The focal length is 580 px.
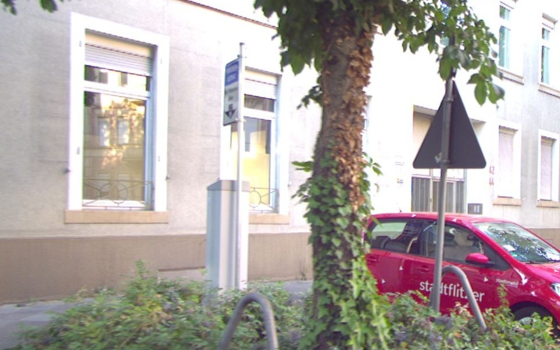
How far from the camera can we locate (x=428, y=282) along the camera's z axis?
6450 mm

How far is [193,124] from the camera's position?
31.8 feet

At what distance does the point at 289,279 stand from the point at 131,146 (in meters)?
3.52

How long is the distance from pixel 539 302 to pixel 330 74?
3.59m

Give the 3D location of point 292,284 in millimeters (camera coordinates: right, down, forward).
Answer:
(232, 1811, 9872)

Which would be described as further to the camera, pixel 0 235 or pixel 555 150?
pixel 555 150

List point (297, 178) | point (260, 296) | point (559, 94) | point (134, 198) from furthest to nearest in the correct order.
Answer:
point (559, 94) → point (297, 178) → point (134, 198) → point (260, 296)

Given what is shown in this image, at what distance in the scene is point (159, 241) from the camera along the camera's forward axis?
9196mm

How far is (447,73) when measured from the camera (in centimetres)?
380

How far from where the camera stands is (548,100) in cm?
1708

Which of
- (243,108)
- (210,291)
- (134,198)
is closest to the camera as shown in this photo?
(210,291)

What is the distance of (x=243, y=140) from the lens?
683 centimetres

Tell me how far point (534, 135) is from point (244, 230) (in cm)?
1259

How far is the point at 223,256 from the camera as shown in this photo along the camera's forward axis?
6785 mm

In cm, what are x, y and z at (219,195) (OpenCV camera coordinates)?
(-67, 23, 684)

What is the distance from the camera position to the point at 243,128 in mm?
6861

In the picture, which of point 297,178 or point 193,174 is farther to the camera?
point 297,178

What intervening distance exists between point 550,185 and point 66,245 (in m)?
14.6

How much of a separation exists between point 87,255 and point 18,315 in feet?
4.93

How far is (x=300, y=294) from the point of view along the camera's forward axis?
29.7ft

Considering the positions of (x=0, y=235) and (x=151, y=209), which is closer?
(x=0, y=235)

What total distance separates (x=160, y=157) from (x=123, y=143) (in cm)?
55

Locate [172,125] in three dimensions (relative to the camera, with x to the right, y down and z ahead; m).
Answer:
(-1.65, -0.73, 9.45)
